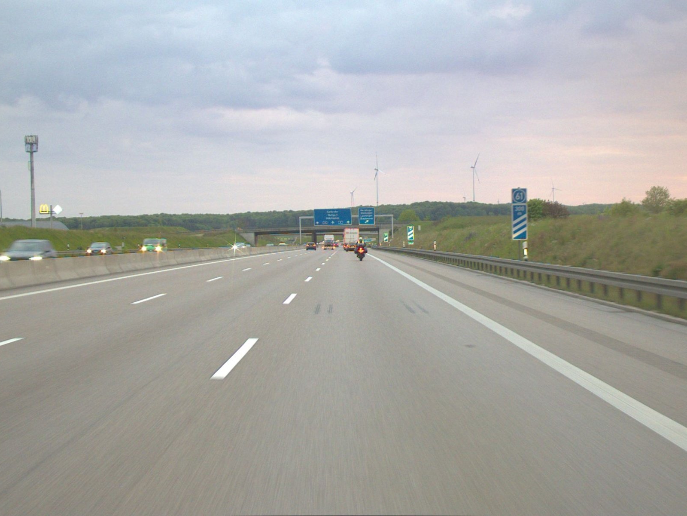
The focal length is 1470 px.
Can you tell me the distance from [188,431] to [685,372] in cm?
702

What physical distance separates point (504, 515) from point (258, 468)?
2136 millimetres

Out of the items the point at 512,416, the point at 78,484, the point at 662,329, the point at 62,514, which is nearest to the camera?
the point at 62,514

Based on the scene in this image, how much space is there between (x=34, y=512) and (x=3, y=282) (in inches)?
1304

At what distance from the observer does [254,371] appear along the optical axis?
16287mm

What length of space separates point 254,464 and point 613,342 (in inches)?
456

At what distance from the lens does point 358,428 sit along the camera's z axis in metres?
11.4

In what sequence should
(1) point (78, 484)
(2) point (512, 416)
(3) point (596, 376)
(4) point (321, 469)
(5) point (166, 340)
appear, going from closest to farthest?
(1) point (78, 484) → (4) point (321, 469) → (2) point (512, 416) → (3) point (596, 376) → (5) point (166, 340)

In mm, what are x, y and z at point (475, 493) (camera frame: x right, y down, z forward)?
(776, 1381, 8685)

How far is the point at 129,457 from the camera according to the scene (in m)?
10.0

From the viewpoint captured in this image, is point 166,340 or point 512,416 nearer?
point 512,416

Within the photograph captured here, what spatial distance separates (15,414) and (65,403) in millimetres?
856

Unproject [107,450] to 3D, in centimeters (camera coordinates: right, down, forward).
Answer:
(-165, 134, 1031)

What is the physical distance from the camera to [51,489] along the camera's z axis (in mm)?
8760

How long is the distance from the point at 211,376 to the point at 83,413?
3.30 meters

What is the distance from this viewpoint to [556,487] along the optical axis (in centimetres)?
884

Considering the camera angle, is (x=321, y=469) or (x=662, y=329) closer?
(x=321, y=469)

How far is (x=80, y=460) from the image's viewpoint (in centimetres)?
980

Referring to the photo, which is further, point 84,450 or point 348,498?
point 84,450

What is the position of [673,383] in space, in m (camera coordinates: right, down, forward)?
(3.38, 1.27, 15.05)

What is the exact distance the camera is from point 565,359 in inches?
707

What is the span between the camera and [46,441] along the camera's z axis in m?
10.8

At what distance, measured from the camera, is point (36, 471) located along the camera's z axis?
943cm
